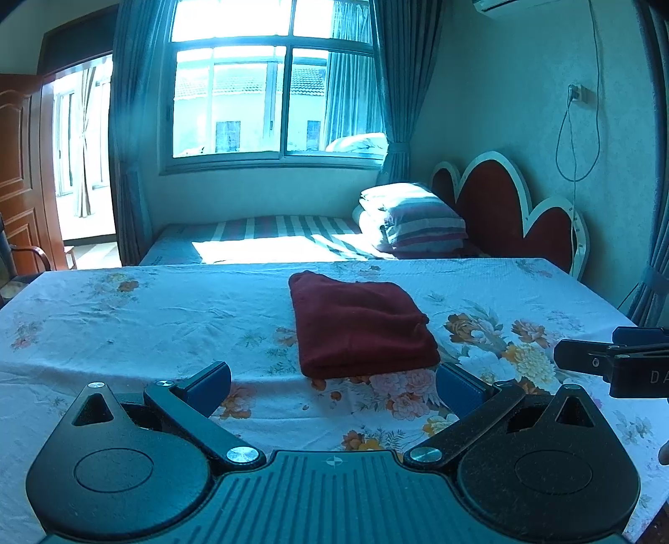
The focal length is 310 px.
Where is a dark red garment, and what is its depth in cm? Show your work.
Position in the image: (360, 327)
Opposite edges: (296, 328), (423, 312)
Size in the image = sqrt((423 - 296)^2 + (328 - 312)^2) = 128 px
Real size ≈ 21.7 cm
Depth = focal length * real size / size in the image = 310 * 21.7 / 128 = 52.6 cm
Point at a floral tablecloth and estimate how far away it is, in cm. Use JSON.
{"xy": [146, 318], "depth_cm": 53.4}
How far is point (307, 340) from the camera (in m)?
0.467
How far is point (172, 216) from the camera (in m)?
1.910
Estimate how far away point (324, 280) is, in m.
0.619
